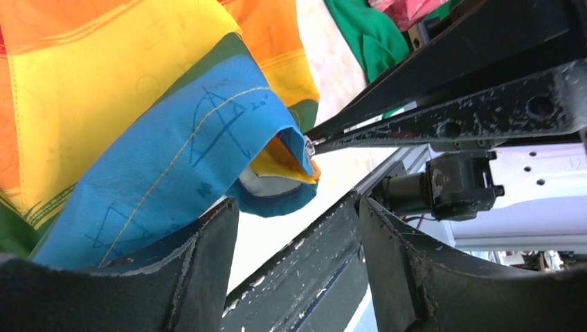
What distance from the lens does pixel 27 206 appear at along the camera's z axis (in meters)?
0.122

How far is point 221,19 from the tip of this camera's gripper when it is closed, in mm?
120

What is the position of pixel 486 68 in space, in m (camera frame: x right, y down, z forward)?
(0.070, -0.037, 0.110)

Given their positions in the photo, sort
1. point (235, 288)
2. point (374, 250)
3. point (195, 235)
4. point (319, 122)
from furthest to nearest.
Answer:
point (319, 122), point (235, 288), point (374, 250), point (195, 235)

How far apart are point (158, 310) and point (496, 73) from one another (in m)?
0.135

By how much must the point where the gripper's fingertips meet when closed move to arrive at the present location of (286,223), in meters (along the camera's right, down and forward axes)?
(-0.011, 0.037, 0.148)

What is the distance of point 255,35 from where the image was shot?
24.0 cm

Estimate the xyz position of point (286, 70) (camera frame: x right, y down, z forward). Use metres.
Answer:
(-0.010, -0.080, 0.249)

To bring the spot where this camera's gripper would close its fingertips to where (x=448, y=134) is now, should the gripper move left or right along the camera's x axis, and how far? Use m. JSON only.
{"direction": "right", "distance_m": 0.064}

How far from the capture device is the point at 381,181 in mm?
460

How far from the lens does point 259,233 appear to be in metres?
0.267

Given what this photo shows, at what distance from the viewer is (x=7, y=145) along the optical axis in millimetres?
119

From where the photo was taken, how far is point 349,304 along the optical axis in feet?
1.120

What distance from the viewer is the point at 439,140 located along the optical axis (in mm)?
131

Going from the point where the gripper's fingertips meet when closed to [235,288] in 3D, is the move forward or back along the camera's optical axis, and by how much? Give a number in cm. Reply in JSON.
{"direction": "forward", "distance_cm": 8.8}

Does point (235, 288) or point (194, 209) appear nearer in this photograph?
point (194, 209)

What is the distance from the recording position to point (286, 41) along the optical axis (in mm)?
246

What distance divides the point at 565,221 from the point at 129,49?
31.50 inches

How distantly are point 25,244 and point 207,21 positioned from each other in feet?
0.458

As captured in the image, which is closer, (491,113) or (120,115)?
(491,113)

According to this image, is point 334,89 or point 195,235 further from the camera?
point 334,89

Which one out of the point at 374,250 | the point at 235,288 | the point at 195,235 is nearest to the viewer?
the point at 195,235

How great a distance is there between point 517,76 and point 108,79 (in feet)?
0.583

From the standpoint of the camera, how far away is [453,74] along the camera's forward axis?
0.388 feet

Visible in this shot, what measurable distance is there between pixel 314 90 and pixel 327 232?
166 millimetres

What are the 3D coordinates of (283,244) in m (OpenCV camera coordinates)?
(-0.014, 0.075, 0.288)

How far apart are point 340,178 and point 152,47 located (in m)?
0.280
